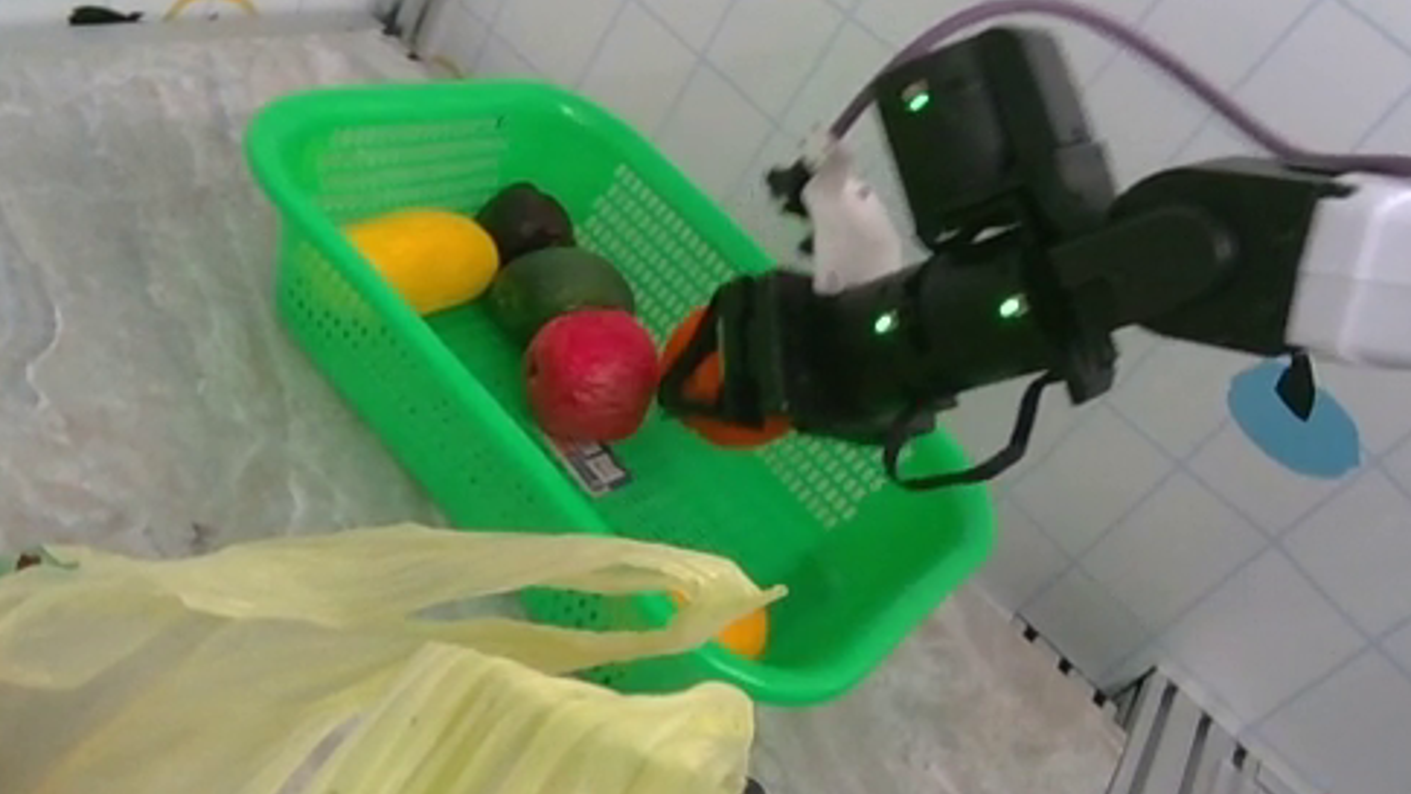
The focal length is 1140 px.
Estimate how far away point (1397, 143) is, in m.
0.600
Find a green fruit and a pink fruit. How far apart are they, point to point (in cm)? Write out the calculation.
Green fruit: at (557, 283), depth ≈ 61.7 cm
Pink fruit: at (589, 359), depth ≈ 57.1 cm
Offset in the image plane ≈ 4.9 cm
Depth offset = 61.7 - 57.1 = 4.6 cm
Straight-line distance = sqrt(offset in the image plane^2 + depth offset^2) = sqrt(4.9^2 + 4.6^2) = 6.7 cm
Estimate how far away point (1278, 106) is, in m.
0.623
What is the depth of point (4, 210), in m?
0.529
